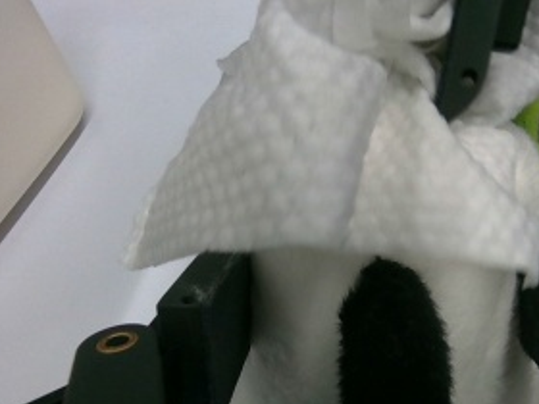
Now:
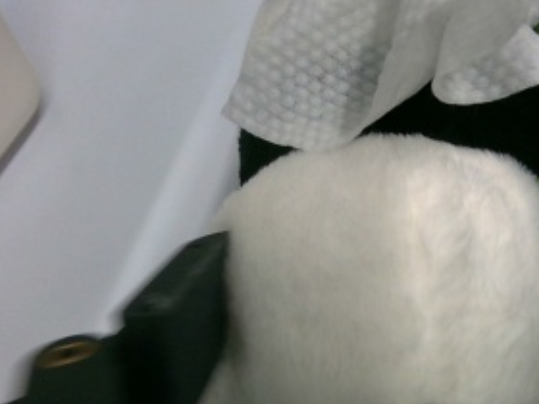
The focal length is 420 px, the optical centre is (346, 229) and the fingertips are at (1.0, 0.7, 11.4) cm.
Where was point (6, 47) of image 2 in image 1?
[56, 62]
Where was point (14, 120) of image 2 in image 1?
[62, 128]
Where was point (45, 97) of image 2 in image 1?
[88, 109]
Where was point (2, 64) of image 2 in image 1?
[53, 77]
